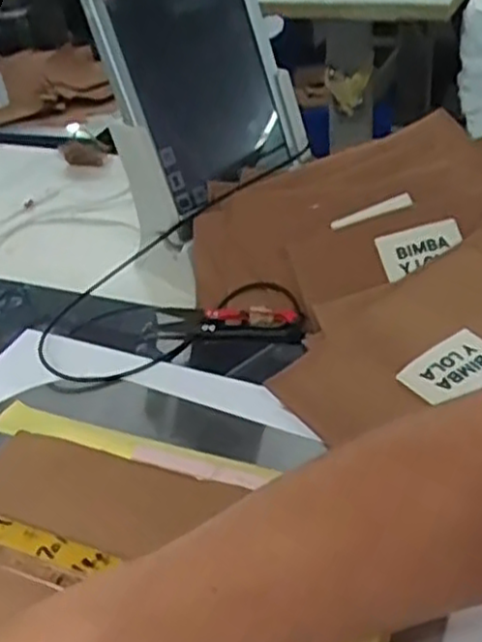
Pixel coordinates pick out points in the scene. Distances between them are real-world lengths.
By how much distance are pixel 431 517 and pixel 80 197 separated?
1.919 feet

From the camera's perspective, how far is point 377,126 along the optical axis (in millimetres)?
2199

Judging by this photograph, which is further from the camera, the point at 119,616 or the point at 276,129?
the point at 276,129

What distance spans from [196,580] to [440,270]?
0.301 metres

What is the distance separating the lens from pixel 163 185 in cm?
56.7

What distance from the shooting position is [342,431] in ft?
1.379

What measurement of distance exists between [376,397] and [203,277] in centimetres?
18.0

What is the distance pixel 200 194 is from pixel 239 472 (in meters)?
0.262

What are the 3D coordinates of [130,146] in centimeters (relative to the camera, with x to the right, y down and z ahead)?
(-8.4, -13.2, 56.0)

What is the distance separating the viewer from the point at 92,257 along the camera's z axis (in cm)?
66.2

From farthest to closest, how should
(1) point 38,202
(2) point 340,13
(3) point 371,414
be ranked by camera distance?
(2) point 340,13, (1) point 38,202, (3) point 371,414

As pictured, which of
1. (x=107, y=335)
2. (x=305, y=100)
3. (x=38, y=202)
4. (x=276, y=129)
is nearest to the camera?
(x=107, y=335)

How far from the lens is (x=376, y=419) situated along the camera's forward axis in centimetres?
41.8

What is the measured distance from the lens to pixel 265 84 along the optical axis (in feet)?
2.049

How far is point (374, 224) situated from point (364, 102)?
159.7 centimetres

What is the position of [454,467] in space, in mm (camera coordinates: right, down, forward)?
(81, 56, 281)

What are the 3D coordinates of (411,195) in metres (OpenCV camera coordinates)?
(0.122, -0.089, 0.531)

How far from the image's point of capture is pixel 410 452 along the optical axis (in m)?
0.289

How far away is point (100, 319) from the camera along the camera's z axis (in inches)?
21.65

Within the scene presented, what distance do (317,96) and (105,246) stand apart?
207.2 centimetres

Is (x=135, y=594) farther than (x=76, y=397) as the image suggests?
No

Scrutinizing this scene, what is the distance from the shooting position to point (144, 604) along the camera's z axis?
0.862ft

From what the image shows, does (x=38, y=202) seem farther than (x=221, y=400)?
Yes
